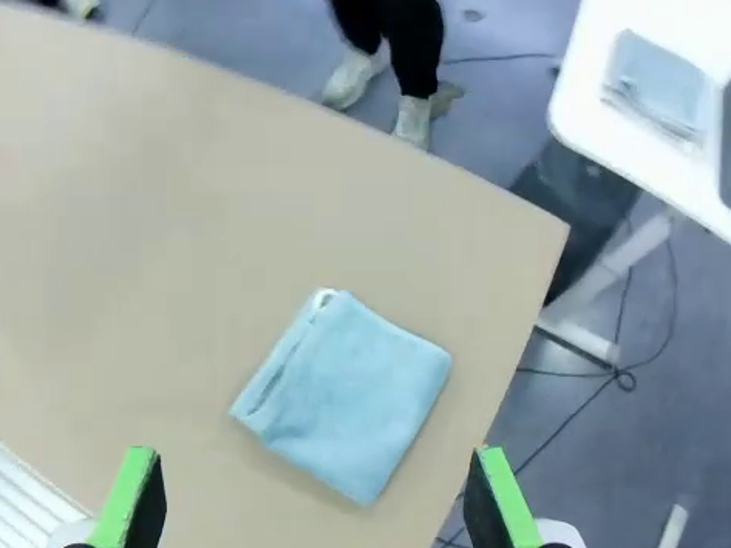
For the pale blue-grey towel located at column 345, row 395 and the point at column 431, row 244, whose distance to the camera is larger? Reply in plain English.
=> The point at column 431, row 244 lies farther out.
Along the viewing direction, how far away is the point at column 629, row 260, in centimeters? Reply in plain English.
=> The point at column 629, row 260 sits about 106.9 cm away.
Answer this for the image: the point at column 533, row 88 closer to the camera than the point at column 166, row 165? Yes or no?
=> no
